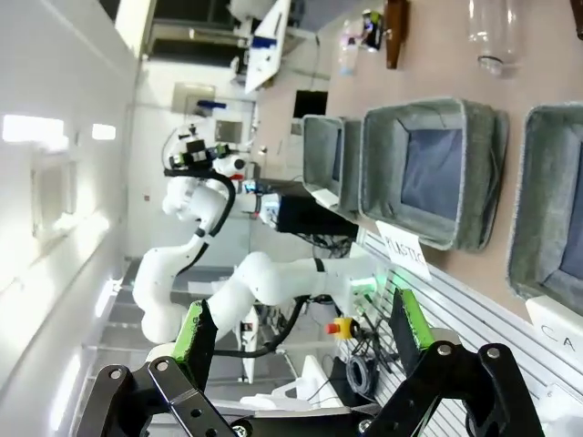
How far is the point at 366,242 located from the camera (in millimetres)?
1064

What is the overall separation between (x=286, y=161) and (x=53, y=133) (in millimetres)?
2134

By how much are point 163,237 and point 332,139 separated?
5.372 meters

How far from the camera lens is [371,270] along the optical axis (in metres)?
0.989

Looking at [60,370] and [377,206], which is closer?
[377,206]

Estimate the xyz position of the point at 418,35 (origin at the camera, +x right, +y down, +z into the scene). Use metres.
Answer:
(0.277, -0.414, 0.606)

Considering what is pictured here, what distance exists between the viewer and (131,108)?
16.688ft

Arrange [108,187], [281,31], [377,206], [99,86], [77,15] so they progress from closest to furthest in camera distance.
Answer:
1. [377,206]
2. [281,31]
3. [77,15]
4. [99,86]
5. [108,187]

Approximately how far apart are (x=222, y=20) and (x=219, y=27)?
0.484 ft

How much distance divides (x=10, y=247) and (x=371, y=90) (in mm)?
2374

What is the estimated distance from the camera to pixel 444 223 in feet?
1.791

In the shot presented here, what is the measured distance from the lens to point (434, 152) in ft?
1.889

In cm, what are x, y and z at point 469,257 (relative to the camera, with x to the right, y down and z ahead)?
(29.2, 5.3, 49.2)

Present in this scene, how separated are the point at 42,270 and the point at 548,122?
304.9 centimetres

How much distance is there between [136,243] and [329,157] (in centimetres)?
548.8

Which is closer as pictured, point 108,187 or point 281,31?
point 281,31

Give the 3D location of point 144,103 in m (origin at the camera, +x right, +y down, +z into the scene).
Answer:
(-2.576, -2.132, 5.173)

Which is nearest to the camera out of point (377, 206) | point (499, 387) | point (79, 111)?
point (499, 387)

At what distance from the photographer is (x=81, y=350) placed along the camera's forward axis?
2924 mm

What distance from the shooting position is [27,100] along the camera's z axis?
1801 mm

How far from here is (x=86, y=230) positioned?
3.309 m

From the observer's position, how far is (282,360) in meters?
3.904

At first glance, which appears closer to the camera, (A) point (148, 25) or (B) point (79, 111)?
(B) point (79, 111)
